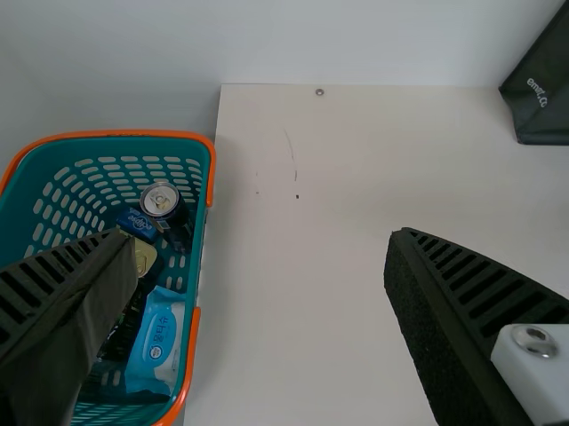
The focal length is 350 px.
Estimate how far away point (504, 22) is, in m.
0.504
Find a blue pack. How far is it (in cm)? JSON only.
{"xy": [133, 221], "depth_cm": 61.1}
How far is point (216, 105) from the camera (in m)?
0.647
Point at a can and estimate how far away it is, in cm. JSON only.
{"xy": [163, 203], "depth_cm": 48.4}
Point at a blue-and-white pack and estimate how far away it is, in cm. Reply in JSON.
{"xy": [153, 364], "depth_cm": 47.8}
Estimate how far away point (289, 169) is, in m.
0.527
